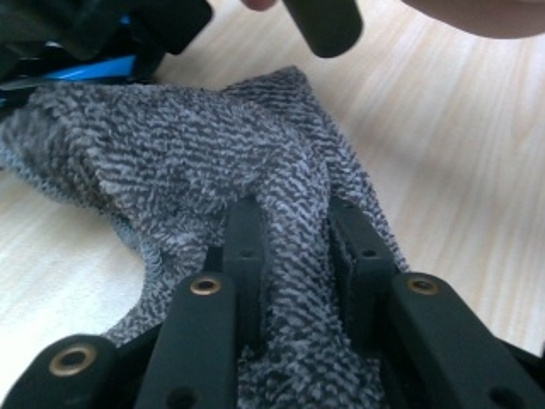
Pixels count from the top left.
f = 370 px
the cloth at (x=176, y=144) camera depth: 0.081 m
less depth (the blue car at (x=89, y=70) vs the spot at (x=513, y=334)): the blue car at (x=89, y=70)
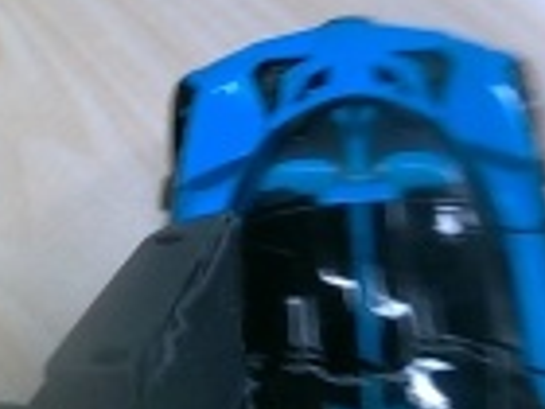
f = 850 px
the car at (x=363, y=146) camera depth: 0.140 m
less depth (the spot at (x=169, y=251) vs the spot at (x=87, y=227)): the spot at (x=169, y=251)
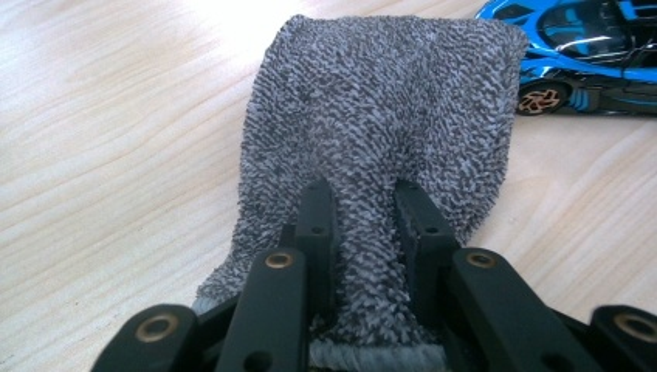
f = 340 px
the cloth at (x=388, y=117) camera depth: 0.101 m
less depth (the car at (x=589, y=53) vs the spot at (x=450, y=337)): the spot at (x=450, y=337)
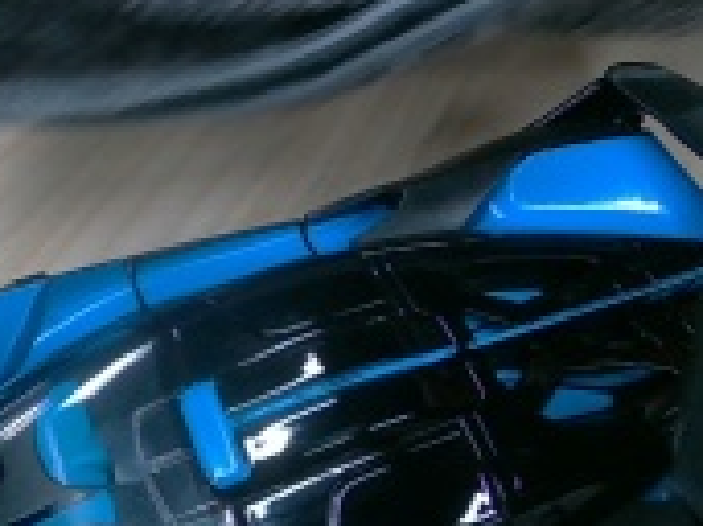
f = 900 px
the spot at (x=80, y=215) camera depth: 0.145 m
